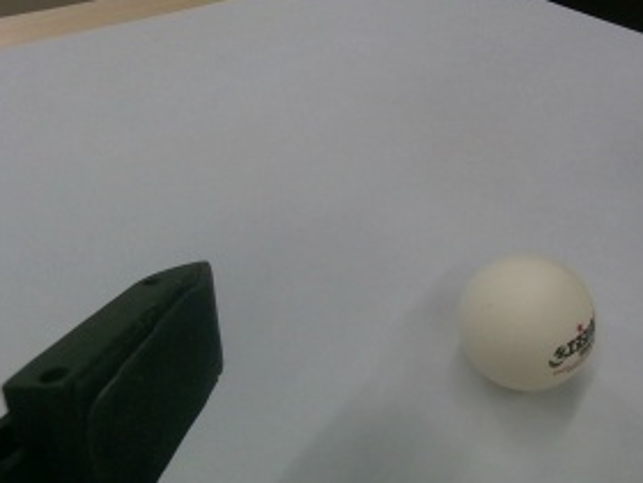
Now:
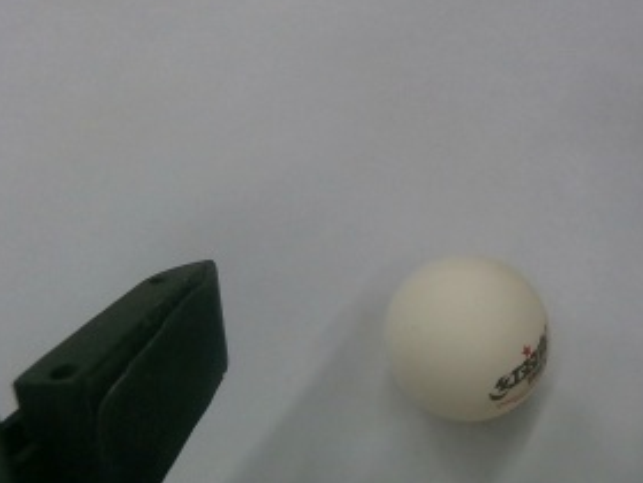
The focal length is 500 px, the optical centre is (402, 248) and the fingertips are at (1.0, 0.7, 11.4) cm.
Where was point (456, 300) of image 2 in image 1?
[522, 284]
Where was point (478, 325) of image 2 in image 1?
[541, 304]
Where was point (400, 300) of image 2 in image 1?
[472, 289]
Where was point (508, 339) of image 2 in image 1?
[565, 317]
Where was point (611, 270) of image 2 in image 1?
out of view
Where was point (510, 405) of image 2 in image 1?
[564, 376]
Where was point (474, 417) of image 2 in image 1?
[532, 387]
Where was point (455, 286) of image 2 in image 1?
[522, 274]
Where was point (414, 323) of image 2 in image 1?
[489, 302]
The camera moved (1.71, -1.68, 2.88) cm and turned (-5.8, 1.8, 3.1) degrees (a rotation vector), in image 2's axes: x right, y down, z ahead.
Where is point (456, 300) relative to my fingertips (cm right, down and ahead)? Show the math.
Same point in image 1: (522, 284)
Lens distortion: small
With the camera's turn undone = (522, 284) rotated by (5.8, -1.8, -3.1) degrees = (506, 227)
Shift in y = 227 - 300 = -73 px
Pixels from centre = 227 - 248 = -21 px
Depth = (focal length * move down - pixels from centre * move ahead) / shift = (500 * (-1.68) - (-21) * 2.88) / (-73) = (-840 - (-60.48)) / (-73) = -779.52 / (-73) = 10.7 cm
Right of the camera = (x - centre x) * depth / focal length = (456 - 402) * 10.7 / 500 = 1.2 cm
Down from the camera = (y - centre y) * depth / focal length = (300 - 248) * 10.7 / 500 = 1.1 cm
From the fingertips = (right, down, depth) - fingertips = (1.2, 1.1, 10.7) - (1.0, 0.7, 11.4) = (0.2, 0.4, -0.7) cm
If I closed now, would that point be between the fingertips? yes
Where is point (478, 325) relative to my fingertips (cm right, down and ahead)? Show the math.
Same point in image 1: (541, 304)
Lens distortion: small
With the camera's turn undone = (541, 304) rotated by (5.8, -1.8, -3.1) degrees = (525, 246)
Shift in y = 246 - 325 = -79 px
Pixels from centre = 246 - 248 = -2 px
Depth = (focal length * move down - pixels from centre * move ahead) / shift = (500 * (-1.68) - (-2) * 2.88) / (-79) = (-840 - (-5.76)) / (-79) = -834.24 / (-79) = 10.6 cm
Right of the camera = (x - centre x) * depth / focal length = (478 - 402) * 10.6 / 500 = 1.6 cm
Down from the camera = (y - centre y) * depth / focal length = (325 - 248) * 10.6 / 500 = 1.6 cm
From the fingertips = (right, down, depth) - fingertips = (1.6, 1.6, 10.6) - (1.0, 0.7, 11.4) = (0.6, 0.9, -0.8) cm
If I closed now, would that point be between the fingertips? yes
